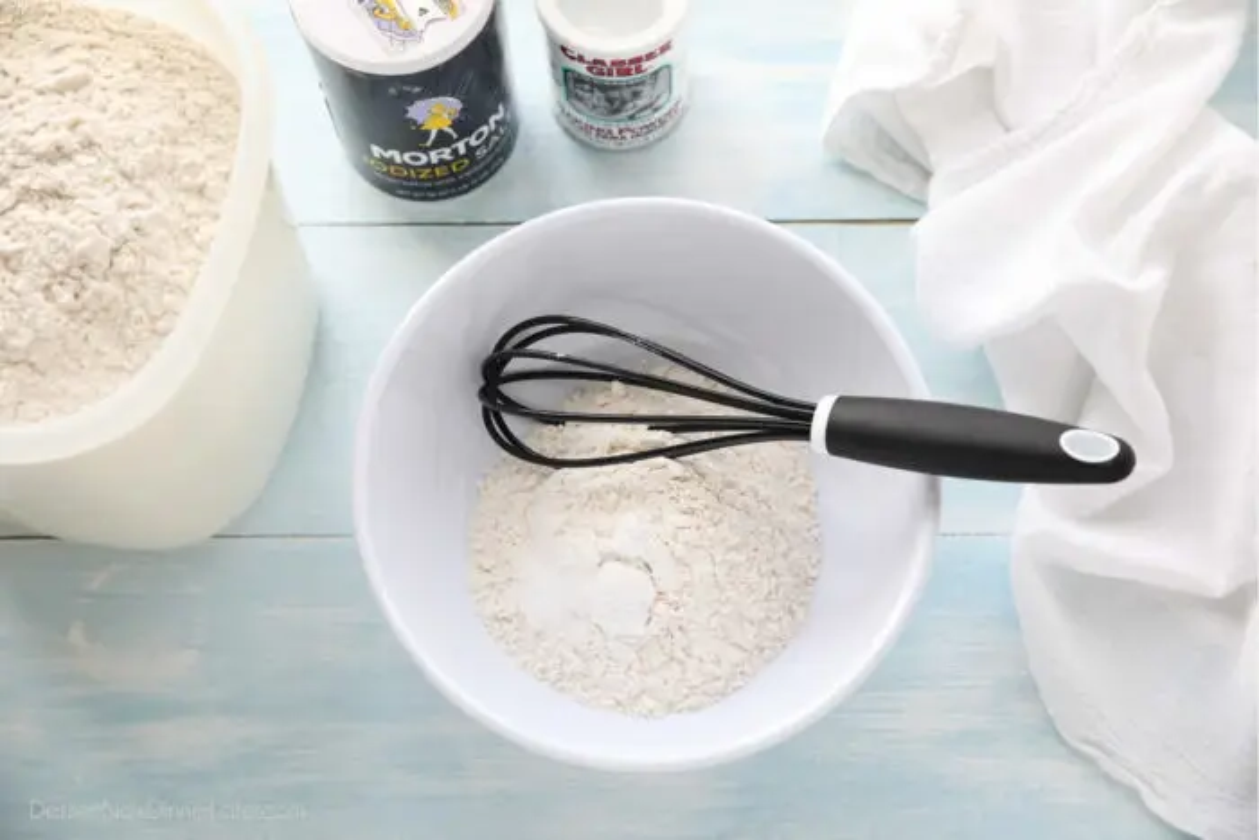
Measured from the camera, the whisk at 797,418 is 35in away.
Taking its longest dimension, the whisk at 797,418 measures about 10in.
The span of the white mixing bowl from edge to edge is 10in.
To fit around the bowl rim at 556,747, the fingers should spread 9in.
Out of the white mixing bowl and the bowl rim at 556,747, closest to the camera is the bowl rim.
